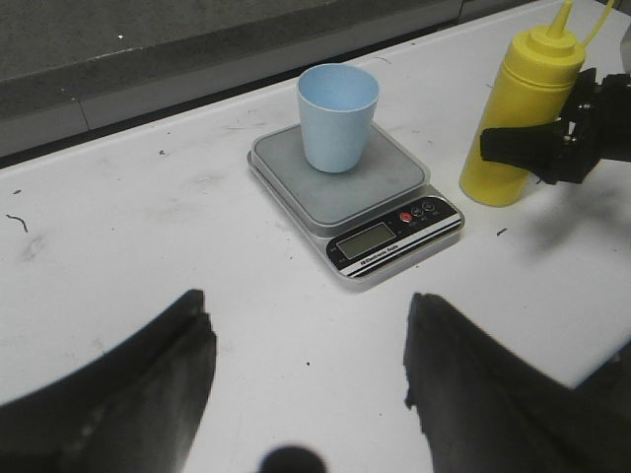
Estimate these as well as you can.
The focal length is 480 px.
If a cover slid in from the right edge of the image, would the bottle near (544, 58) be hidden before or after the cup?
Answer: before
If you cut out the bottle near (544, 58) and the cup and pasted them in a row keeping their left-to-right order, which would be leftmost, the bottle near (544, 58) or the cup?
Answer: the cup
